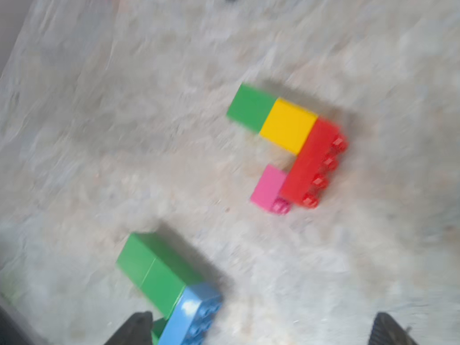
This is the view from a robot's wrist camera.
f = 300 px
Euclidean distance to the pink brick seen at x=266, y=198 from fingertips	144 mm
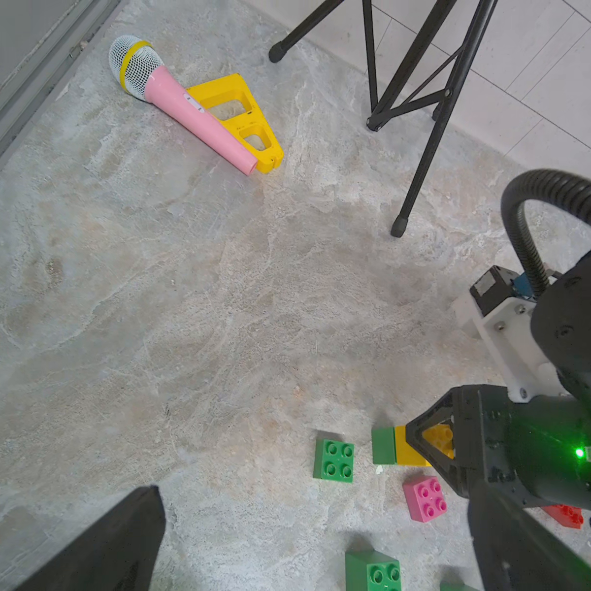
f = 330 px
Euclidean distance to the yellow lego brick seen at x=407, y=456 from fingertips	229 mm
